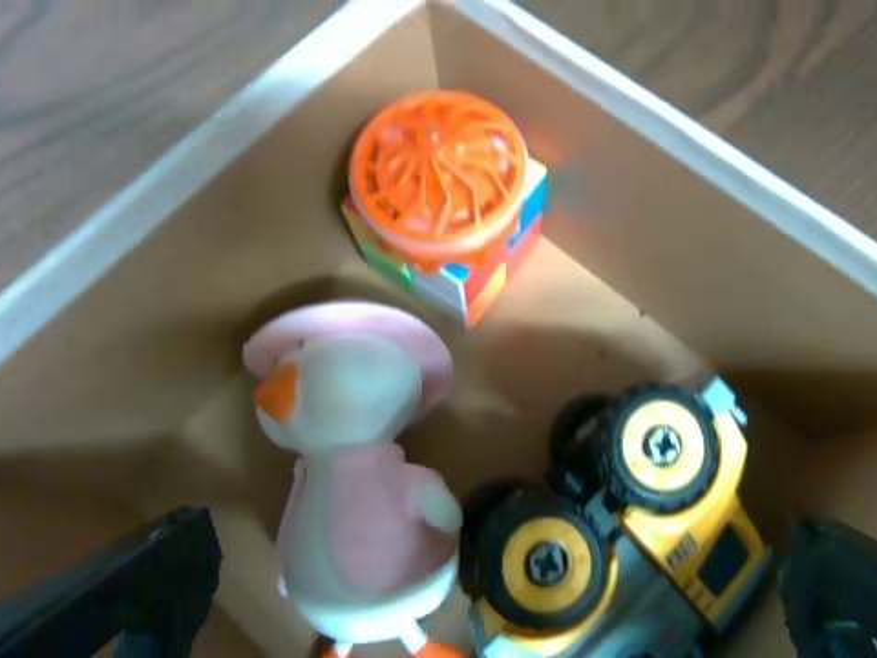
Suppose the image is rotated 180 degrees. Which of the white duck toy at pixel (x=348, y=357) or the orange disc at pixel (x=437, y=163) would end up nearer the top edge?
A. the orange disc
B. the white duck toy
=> B.
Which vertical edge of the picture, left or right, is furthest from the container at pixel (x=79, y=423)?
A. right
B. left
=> A.
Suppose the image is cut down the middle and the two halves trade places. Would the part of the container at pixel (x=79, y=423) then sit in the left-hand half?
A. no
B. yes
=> A.
